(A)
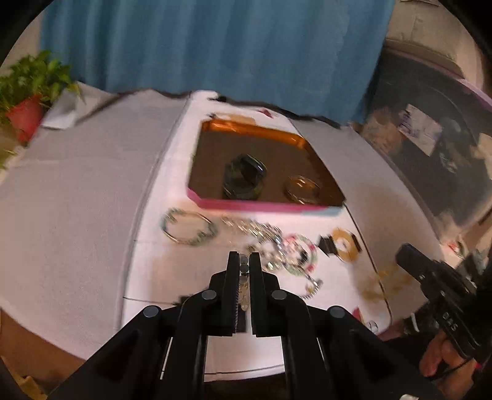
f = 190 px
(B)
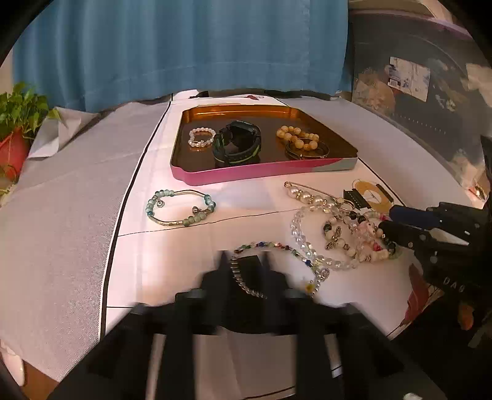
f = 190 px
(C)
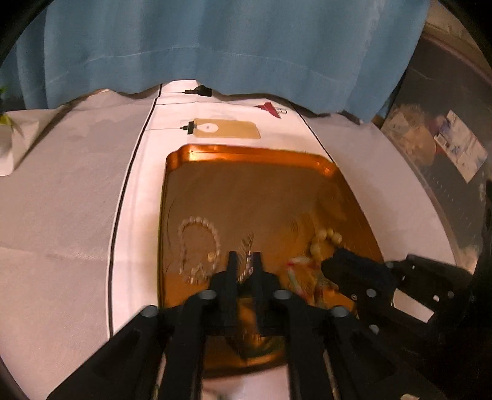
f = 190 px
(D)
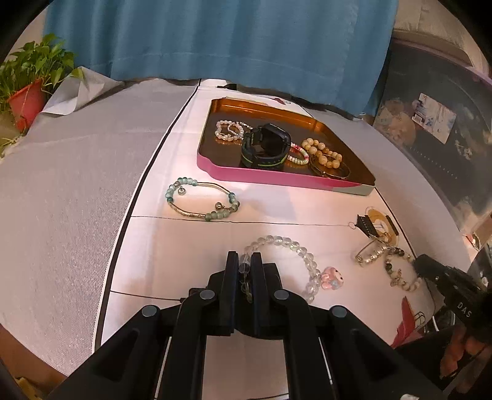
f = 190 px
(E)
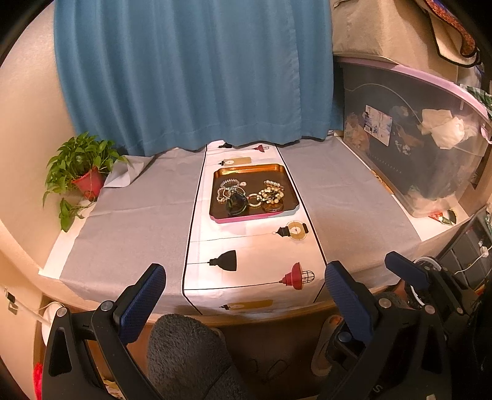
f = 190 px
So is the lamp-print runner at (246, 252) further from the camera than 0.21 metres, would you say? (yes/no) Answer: Yes
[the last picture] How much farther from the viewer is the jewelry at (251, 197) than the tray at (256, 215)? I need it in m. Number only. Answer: 0.08
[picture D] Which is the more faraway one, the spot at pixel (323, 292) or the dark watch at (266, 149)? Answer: dark watch at (266, 149)
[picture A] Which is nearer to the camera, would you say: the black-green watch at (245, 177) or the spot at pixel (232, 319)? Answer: spot at pixel (232, 319)
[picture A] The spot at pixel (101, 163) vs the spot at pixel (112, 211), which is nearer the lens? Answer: spot at pixel (112, 211)
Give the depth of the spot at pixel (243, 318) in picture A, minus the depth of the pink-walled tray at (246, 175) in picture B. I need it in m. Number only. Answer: -0.04
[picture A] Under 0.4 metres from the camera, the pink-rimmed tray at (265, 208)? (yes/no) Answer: Yes
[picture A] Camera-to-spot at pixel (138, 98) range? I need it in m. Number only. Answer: 0.47
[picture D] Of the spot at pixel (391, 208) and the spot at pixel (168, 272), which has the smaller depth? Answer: spot at pixel (168, 272)
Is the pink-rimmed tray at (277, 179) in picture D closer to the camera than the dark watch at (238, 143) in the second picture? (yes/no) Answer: Yes
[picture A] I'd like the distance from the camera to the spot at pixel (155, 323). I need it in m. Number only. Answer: 0.06
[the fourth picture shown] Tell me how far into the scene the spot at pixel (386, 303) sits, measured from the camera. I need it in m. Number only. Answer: 0.12
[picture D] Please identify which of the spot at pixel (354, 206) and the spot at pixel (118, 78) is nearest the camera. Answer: spot at pixel (354, 206)
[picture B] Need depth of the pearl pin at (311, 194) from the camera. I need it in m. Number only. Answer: 0.18
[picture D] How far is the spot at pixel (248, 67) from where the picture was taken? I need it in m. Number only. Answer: 0.43
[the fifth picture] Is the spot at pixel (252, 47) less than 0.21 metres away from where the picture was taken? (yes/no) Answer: No
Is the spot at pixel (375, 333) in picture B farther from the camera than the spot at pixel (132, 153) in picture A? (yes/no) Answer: No
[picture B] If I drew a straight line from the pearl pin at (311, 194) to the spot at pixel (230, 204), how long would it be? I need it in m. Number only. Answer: 0.08
